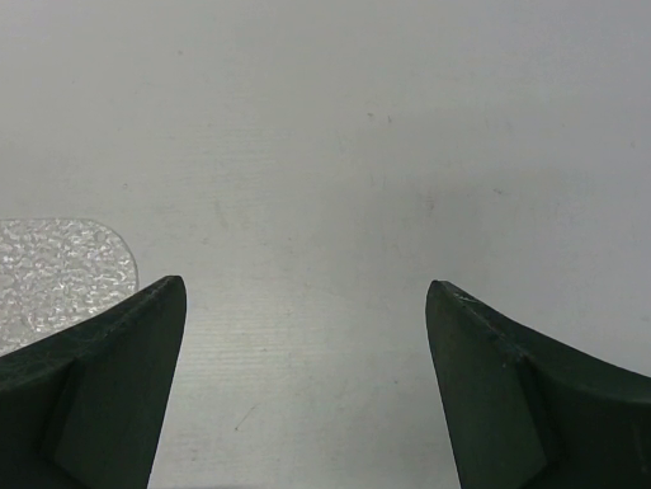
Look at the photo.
[request] Depth to the spot at <29, 310>, please.
(a) 39 cm
(b) 9 cm
(c) 18 cm
(d) 4 cm
[reply] a
[request] Is the separation between the spot at <581, 241> and the camera under 19 cm?
(a) Yes
(b) No
[reply] b
[request] depth from camera for the spot at <93, 87>
(a) 78 cm
(b) 13 cm
(c) 43 cm
(d) 24 cm
[reply] c
[request] depth of the spot at <505, 50>
(a) 43 cm
(b) 27 cm
[reply] a
[request] Say how far the spot at <505, 50> is from the spot at <32, 362>.
(a) 87 cm
(b) 169 cm
(c) 44 cm
[reply] c
[request] Check whether the distance from the camera to the spot at <584, 386> exceeds 4 cm.
(a) Yes
(b) No
[reply] a
